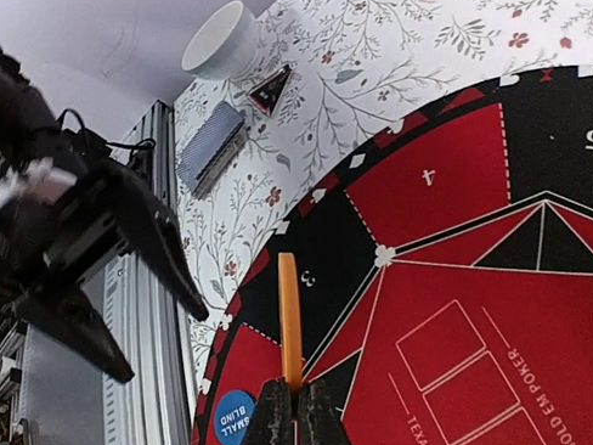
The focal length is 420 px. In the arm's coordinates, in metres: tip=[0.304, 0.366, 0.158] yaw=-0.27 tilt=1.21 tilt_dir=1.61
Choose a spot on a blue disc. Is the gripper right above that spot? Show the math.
Blue disc: at (235, 407)
Where the gripper would land: (468, 412)
Gap right in the picture: about -0.175 m
Gap up in the picture: about 0.024 m
Picture right, in the arm's axes = (cos(yaw), sin(yaw)) = (cos(-0.27), sin(-0.27)) = (0.964, -0.267)
Picture up, in the arm's axes = (-sin(yaw), cos(yaw)) = (0.267, 0.964)
Move = gap right * picture right + gap up * picture up = -0.175 * (0.964, -0.267) + 0.024 * (0.267, 0.964) = (-0.162, 0.070) m
Target = tip + move = (0.304, 0.366) + (-0.162, 0.070) = (0.142, 0.436) m
Length of the move = sqrt((-0.162)^2 + 0.070^2) = 0.176 m
Lined up (within 0.02 m)? 0.176 >= 0.02, so no
